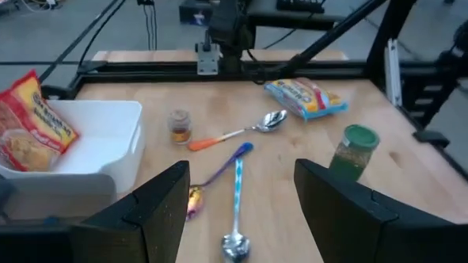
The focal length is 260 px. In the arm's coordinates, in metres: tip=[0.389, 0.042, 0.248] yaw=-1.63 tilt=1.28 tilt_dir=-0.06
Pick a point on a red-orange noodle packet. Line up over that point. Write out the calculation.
Red-orange noodle packet: pixel (25, 124)
Going straight down, the gripper lands: below the picture
Offset right in the picture ≈ -0.286 m
Offset up in the picture ≈ 0.215 m
Picture right, in the arm's axes = (cos(yaw), sin(yaw)) = (cos(-1.63), sin(-1.63)) = (-0.059, -0.998)
Picture up, in the arm's axes = (-sin(yaw), cos(yaw)) = (0.998, -0.059)
Move = offset right × picture right + offset up × picture up = -0.286 × (-0.059, -0.998) + 0.215 × (0.998, -0.059) = (0.231, 0.273) m
New position = tip + move = (0.389, 0.042) + (0.231, 0.273) = (0.620, 0.315) m
Length of the move = √(0.231² + 0.273²) = 0.358 m
Already lined up (within 0.02 m)? 0.358 ≥ 0.02, so no
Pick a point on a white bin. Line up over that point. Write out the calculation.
White bin: pixel (112, 149)
Going straight down, the gripper lands: below the picture
Offset right in the picture ≈ -0.198 m
Offset up in the picture ≈ 0.261 m
Picture right, in the arm's axes = (cos(yaw), sin(yaw)) = (cos(-1.63), sin(-1.63)) = (-0.059, -0.998)
Picture up, in the arm's axes = (-sin(yaw), cos(yaw)) = (0.998, -0.059)
Move = offset right × picture right + offset up × picture up = -0.198 × (-0.059, -0.998) + 0.261 × (0.998, -0.059) = (0.272, 0.182) m
New position = tip + move = (0.389, 0.042) + (0.272, 0.182) = (0.661, 0.224) m
Length of the move = √(0.272² + 0.182²) = 0.327 m
Already lined up (within 0.02 m)? 0.327 ≥ 0.02, so no
